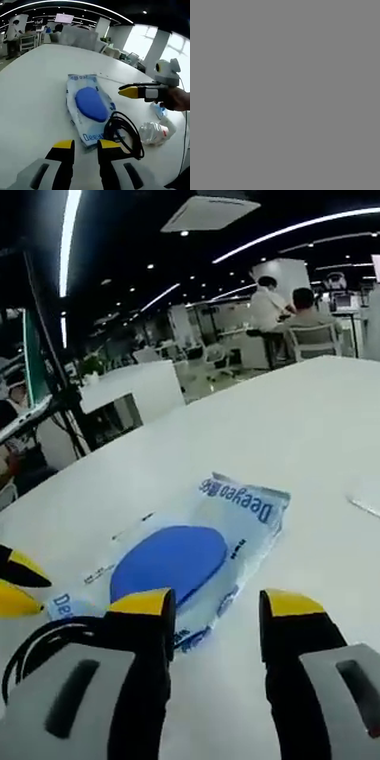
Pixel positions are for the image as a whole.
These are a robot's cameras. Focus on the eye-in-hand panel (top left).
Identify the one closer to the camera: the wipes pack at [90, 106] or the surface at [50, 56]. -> The wipes pack at [90, 106] is nearer the lens.
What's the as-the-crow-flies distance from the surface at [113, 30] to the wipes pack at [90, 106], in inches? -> Somewhere around 219.3 inches.
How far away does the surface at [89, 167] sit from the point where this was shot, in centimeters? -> Depth: 10.6 centimeters.
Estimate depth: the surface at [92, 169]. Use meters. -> 0.105 meters.
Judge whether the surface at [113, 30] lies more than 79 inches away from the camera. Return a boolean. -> true
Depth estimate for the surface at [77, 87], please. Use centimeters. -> The camera is 23.7 centimeters from the surface at [77, 87].
